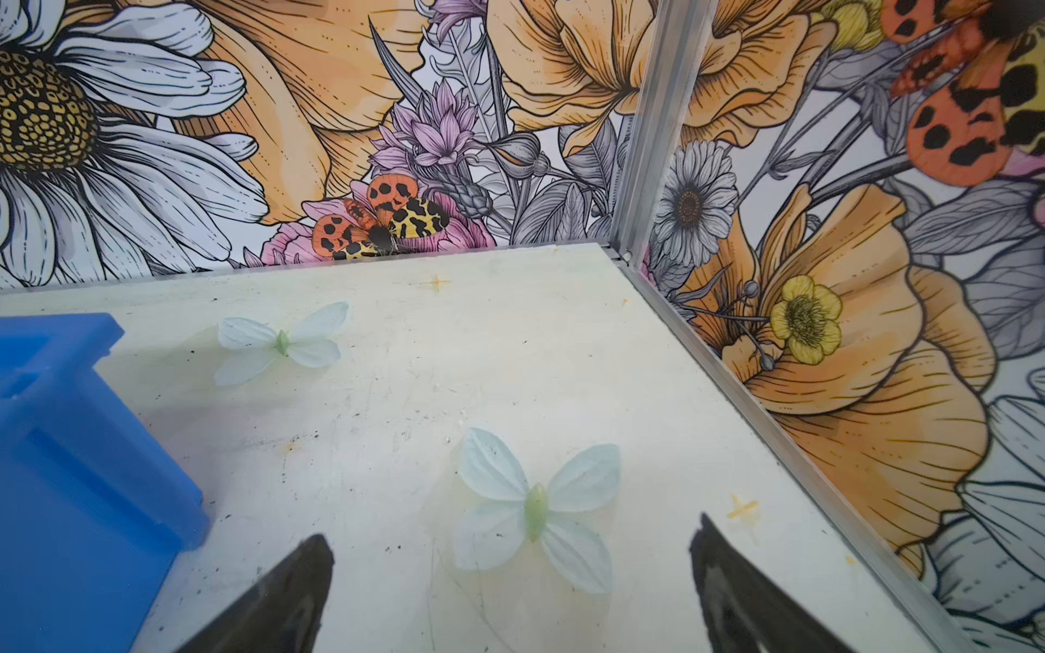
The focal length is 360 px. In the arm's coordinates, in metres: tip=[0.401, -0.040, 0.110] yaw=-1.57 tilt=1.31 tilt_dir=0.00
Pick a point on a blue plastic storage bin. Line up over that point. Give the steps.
Blue plastic storage bin: pixel (99, 501)
Going straight down, the gripper lands at: (502, 651)
Error right in the image ≈ -0.162 m
Error up in the image ≈ 0.033 m
Image right, in the arm's axes = (cos(yaw), sin(yaw)) = (cos(-1.57), sin(-1.57)) = (0.001, -1.000)
Image up, in the arm's axes = (-sin(yaw), cos(yaw)) = (1.000, 0.001)
Move = error right × image right + error up × image up = -0.162 × (0.001, -1.000) + 0.033 × (1.000, 0.001) = (0.033, 0.162) m
Target = tip + move = (0.401, -0.040) + (0.033, 0.162) = (0.434, 0.122) m
Length of the move = √(0.033² + 0.162²) = 0.165 m
Lined up already (within 0.02 m)? 0.165 ≥ 0.02, so no
